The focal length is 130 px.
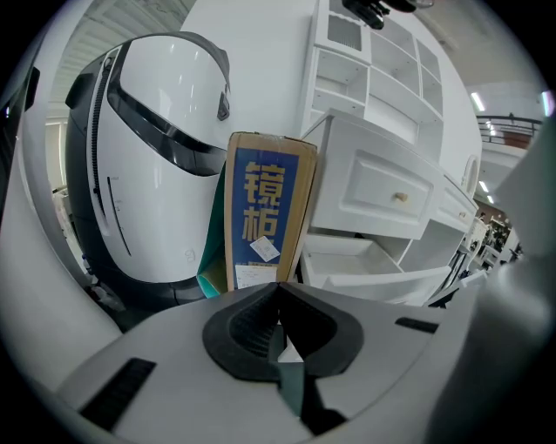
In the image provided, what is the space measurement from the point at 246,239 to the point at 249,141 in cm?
18.5

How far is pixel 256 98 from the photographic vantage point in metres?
0.599

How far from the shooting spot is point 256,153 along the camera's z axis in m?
0.198

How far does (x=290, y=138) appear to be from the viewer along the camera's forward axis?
0.651ft

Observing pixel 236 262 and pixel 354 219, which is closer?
pixel 354 219

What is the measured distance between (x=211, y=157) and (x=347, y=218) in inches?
17.20

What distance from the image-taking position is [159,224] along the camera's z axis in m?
0.276

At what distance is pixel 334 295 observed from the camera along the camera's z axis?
0.080 m

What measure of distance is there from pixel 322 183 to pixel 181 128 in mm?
355

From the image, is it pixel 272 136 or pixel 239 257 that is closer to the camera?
pixel 272 136

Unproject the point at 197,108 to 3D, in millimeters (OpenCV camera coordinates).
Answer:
(-214, -303, 252)

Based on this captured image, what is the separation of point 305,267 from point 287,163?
245 millimetres

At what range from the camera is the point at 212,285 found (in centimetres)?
33.5

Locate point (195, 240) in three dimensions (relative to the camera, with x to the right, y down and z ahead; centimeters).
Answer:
(-25.0, 5.7, 36.2)

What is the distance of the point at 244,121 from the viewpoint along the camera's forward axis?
25.87 inches

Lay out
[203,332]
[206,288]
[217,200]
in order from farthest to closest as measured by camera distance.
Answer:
[206,288] > [217,200] > [203,332]

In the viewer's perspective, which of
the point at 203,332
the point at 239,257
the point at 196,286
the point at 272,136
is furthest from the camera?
the point at 196,286

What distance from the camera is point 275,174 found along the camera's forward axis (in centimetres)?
21.4

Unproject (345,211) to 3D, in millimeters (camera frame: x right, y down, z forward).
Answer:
(140, -21, 255)

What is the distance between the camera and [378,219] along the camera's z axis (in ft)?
0.866

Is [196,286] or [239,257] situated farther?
[196,286]

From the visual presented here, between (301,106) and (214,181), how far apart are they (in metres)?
0.542

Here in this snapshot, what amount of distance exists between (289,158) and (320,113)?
28.79 inches
